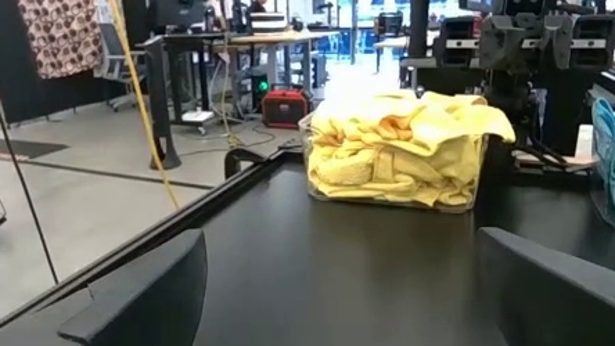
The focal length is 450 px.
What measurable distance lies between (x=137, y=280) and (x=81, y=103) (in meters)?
6.494

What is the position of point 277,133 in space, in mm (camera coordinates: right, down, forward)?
(-304, -398, 4549)

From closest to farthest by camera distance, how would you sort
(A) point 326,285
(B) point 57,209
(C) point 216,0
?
(A) point 326,285, (B) point 57,209, (C) point 216,0

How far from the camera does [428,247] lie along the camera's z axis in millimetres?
501

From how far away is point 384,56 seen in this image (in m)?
5.308

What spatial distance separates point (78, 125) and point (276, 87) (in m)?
2.308

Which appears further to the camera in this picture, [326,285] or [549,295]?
[326,285]

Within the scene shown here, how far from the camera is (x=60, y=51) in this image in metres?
5.335

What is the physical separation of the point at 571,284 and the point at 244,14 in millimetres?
5385

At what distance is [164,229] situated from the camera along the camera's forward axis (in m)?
0.519

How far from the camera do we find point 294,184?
2.295 feet

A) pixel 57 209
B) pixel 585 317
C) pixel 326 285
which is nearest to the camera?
pixel 585 317

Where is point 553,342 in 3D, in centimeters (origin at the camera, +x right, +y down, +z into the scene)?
(4.4, 3.0, 8.0)

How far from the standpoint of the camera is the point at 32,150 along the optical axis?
4120mm

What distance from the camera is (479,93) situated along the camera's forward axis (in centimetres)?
70.0

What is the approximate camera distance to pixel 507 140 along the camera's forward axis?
0.539 m

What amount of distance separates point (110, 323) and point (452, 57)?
1.862 ft

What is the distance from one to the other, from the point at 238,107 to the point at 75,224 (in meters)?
2.787

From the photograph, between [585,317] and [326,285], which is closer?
[585,317]

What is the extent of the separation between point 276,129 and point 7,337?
4.655m

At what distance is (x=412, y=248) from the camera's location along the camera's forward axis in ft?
1.635

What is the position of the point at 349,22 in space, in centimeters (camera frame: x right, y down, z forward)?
(52.2, -187.0, 561.5)

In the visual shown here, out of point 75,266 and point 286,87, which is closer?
point 75,266
